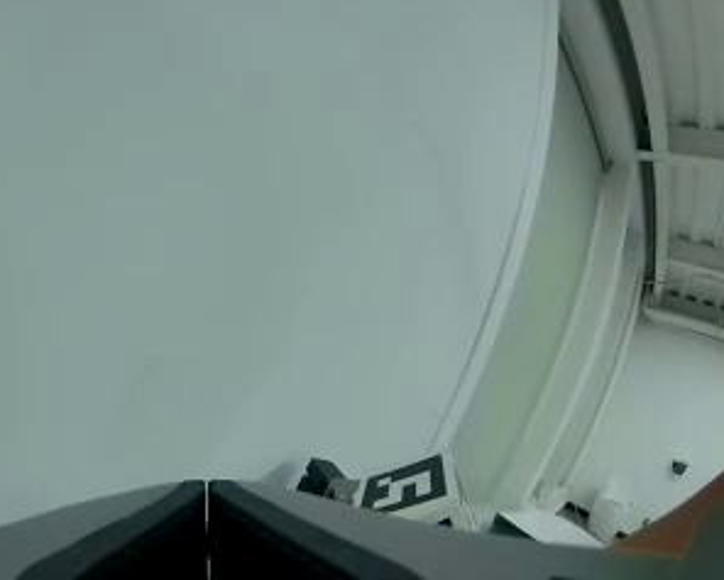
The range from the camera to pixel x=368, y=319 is 56.8 cm.
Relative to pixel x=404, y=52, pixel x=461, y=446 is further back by 98.2 cm.
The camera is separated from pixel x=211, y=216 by 35.0 cm.
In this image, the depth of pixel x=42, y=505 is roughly 25.8 cm.
